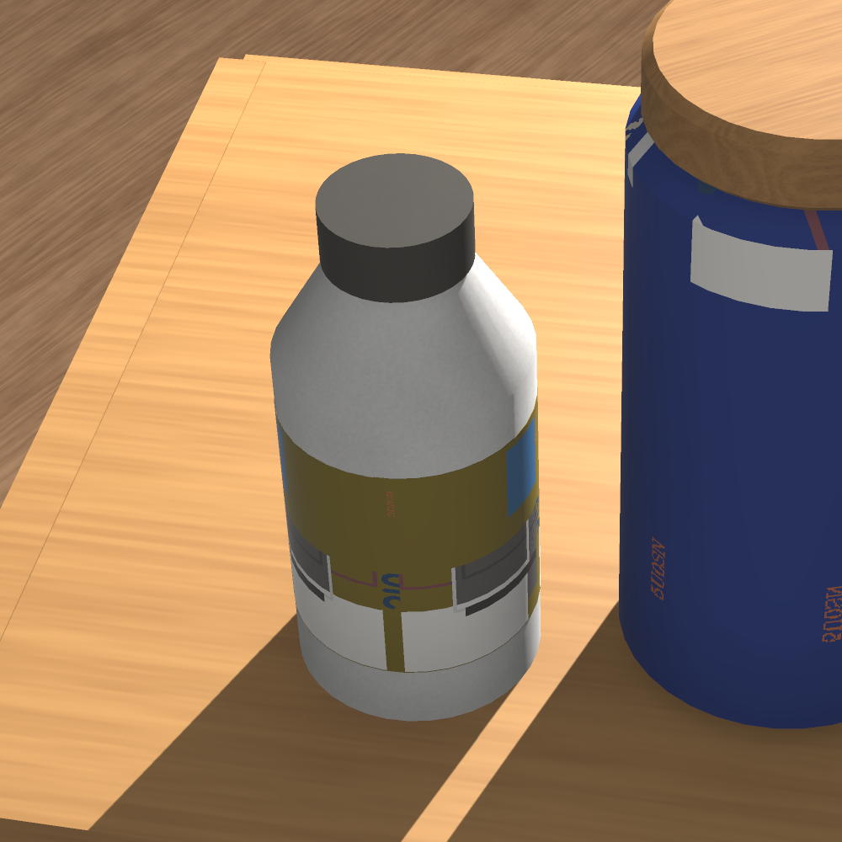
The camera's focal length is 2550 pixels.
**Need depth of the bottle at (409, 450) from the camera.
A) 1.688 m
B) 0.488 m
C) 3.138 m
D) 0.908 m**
B)

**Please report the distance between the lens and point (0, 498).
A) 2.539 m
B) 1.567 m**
A)

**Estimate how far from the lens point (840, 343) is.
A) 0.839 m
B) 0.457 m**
B)

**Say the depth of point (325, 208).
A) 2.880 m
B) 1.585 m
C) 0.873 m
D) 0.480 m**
D)

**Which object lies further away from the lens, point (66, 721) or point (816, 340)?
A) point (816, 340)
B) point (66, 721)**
B)

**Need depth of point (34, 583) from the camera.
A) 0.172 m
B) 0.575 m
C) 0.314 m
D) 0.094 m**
B)

